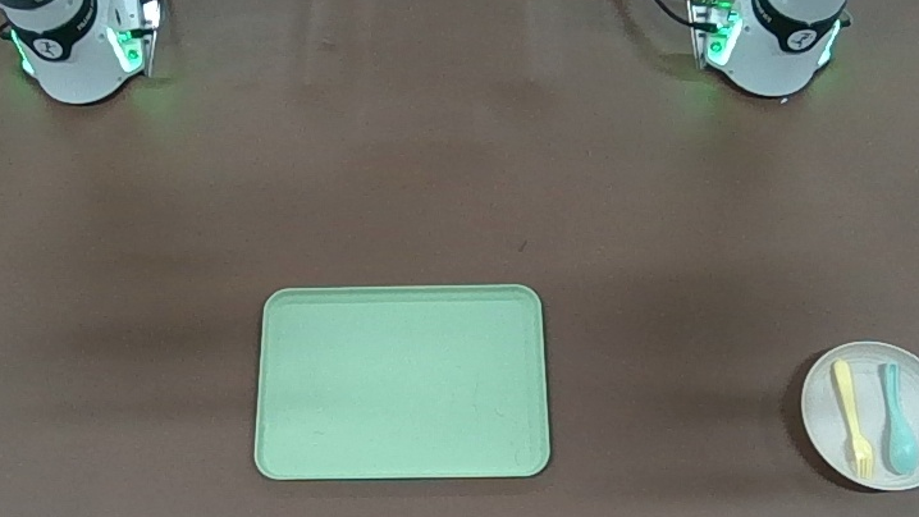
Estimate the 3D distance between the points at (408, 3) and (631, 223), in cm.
51.4
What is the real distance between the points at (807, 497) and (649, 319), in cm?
30.1
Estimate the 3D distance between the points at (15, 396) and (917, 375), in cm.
119.8
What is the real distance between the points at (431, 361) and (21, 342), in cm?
57.0
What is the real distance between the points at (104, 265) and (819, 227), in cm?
102.4
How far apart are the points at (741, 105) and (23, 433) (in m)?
1.138
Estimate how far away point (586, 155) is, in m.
1.262
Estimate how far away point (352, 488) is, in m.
1.084
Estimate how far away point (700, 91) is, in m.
1.292
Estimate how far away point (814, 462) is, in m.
1.078
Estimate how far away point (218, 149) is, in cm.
127.7
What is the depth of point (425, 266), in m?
1.195
